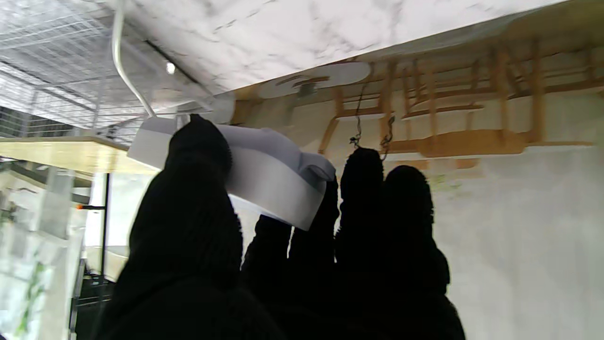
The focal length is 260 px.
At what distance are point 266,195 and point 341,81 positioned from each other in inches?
28.48

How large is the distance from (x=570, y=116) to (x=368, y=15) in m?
0.430

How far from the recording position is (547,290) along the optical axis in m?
0.383

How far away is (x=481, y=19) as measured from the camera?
311mm

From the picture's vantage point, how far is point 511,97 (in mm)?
513

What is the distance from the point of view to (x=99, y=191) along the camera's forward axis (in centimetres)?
130.6

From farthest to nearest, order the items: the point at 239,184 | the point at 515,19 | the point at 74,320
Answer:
the point at 74,320 > the point at 515,19 > the point at 239,184

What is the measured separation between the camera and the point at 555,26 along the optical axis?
54.4cm

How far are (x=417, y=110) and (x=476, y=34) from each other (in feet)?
0.795

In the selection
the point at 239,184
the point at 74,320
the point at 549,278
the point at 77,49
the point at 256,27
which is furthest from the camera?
the point at 74,320

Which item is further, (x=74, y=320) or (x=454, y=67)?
(x=74, y=320)

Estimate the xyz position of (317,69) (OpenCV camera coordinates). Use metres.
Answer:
(0.067, -0.356, 0.824)

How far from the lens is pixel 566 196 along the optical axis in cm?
41.1

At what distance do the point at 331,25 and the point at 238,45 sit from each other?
150 millimetres

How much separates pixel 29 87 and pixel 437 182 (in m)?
0.887

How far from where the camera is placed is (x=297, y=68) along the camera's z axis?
45.1 cm

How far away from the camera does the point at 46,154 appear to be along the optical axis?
0.436m

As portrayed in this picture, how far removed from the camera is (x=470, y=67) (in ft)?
1.959

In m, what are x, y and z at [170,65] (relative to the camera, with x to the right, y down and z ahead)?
(-0.228, -0.207, 0.463)

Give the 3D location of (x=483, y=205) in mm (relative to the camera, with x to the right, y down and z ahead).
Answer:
(336, 44, 460)

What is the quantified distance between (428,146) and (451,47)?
12.05 inches

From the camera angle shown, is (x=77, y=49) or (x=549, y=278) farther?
(x=77, y=49)
